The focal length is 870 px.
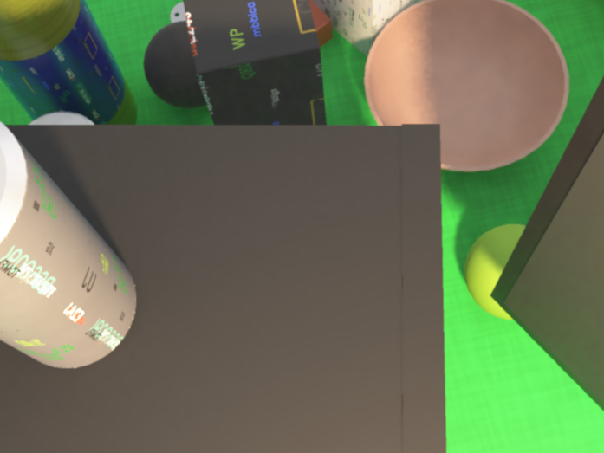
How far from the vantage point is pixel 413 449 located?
0.34 meters

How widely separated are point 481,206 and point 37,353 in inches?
15.80

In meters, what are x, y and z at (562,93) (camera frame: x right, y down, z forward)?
(0.188, -0.095, 0.627)

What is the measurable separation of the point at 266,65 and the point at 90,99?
0.18 m

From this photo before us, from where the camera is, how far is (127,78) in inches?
27.69

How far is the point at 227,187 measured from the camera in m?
0.38

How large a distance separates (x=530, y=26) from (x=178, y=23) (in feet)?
0.86

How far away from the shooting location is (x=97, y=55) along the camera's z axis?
1.934 feet

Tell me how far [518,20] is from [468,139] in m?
0.10

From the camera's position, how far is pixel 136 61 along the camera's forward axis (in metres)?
0.71

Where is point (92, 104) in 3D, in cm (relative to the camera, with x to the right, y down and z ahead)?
(-14.9, -8.7, 61.4)

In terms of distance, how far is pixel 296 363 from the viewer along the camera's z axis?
0.35 meters

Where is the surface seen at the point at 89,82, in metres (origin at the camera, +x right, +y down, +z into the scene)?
(-0.146, -0.099, 0.595)

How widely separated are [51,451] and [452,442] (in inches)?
12.71

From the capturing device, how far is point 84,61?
57.5 cm

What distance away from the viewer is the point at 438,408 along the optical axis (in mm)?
340

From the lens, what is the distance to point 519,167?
655 millimetres
